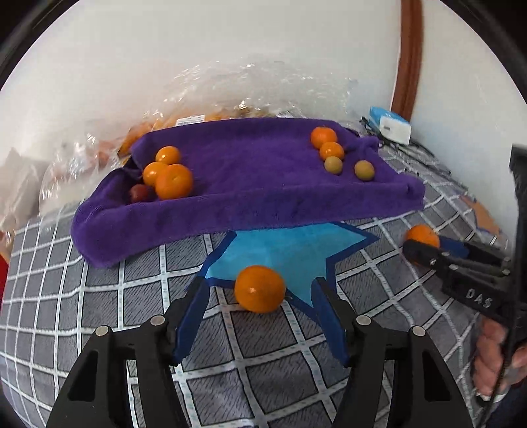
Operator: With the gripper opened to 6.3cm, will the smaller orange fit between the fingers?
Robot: yes
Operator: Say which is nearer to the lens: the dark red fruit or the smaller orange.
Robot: Looks like the smaller orange.
